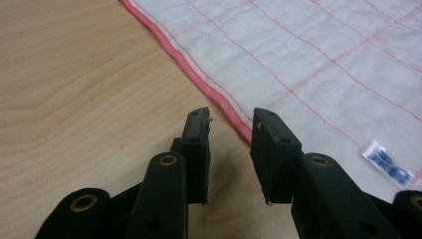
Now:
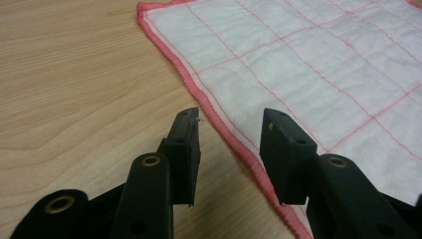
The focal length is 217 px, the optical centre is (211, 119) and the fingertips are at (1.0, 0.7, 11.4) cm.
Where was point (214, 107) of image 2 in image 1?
[189, 63]
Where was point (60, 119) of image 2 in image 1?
[54, 83]
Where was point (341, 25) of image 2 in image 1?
out of view
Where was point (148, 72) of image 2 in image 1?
[130, 39]
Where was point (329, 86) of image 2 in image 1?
[294, 37]
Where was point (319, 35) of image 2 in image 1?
out of view
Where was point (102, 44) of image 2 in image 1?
[86, 19]
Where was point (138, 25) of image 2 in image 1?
[119, 1]
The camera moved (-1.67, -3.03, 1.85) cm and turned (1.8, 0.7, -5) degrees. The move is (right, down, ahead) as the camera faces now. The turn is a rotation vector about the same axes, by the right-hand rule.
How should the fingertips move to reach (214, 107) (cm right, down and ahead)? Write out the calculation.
Match in image 1: (189, 63)
Lens distortion: small
Without the rotation = (189, 63) rotated by (-1.8, -0.7, 5) degrees = (191, 68)
Shift in y = 68 - 107 = -39 px
Pixels from centre = 68 - 119 = -51 px
Depth = (focal length * move down - pixels from centre * move ahead) / shift = (217 * (-3.03) - (-51) * 1.85) / (-39) = (-657.51 - (-94.35)) / (-39) = -563.16 / (-39) = 14.4 cm
Right of the camera = (x - centre x) * depth / focal length = (214 - 211) * 14.4 / 217 = 0.2 cm
Down from the camera = (y - centre y) * depth / focal length = (107 - 119) * 14.4 / 217 = -0.8 cm
From the fingertips = (right, down, depth) - fingertips = (0.2, -0.8, 14.4) - (1.0, 0.7, 11.4) = (-0.8, -1.5, 3.0) cm
Between the fingers? no
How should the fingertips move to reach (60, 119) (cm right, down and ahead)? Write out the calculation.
Match in image 1: (54, 83)
Lens distortion: small
Without the rotation = (54, 83) rotated by (-1.8, -0.7, 5) degrees = (54, 76)
Shift in y = 76 - 119 = -43 px
Pixels from centre = 76 - 119 = -43 px
Depth = (focal length * move down - pixels from centre * move ahead) / shift = (217 * (-3.03) - (-43) * 1.85) / (-43) = (-657.51 - (-79.55)) / (-43) = -577.96 / (-43) = 13.4 cm
Right of the camera = (x - centre x) * depth / focal length = (60 - 211) * 13.4 / 217 = -9.3 cm
Down from the camera = (y - centre y) * depth / focal length = (119 - 119) * 13.4 / 217 = 0.0 cm
From the fingertips = (right, down, depth) - fingertips = (-9.3, 0.0, 13.4) - (1.0, 0.7, 11.4) = (-10.3, -0.7, 2.0) cm
Between the fingers? no
